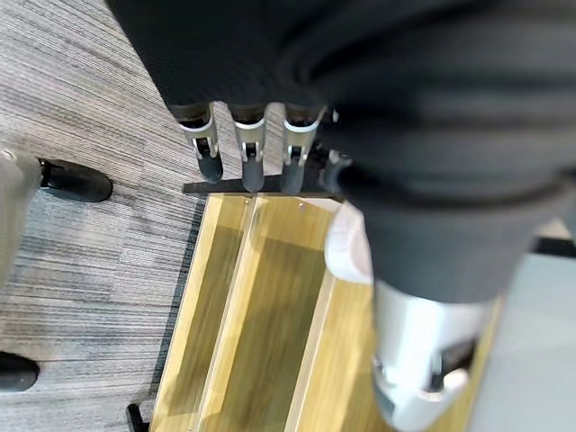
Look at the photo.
Q1. Checking: how far is the surface at 240,418 from my camera right now?
Options: 0.762 m | 0.471 m | 0.291 m
A1. 0.471 m

Q2. What's the distance from my viewpoint to the surface at 122,386?
Options: 6.350 m | 2.927 m | 1.349 m | 0.622 m
A2. 0.622 m

Q3. Measure the straight-line distance from the surface at 447,394 to the surface at 85,201.
Options: 0.419 m | 0.634 m
A3. 0.634 m

Q4. Nearer to camera: the surface at 148,391, or the surface at 85,201?
Options: the surface at 85,201 | the surface at 148,391
A4. the surface at 85,201

Q5. Not the pixel distance, the real one: how far is the surface at 122,386 from the surface at 148,391?
Options: 0.062 m | 0.037 m
A5. 0.062 m

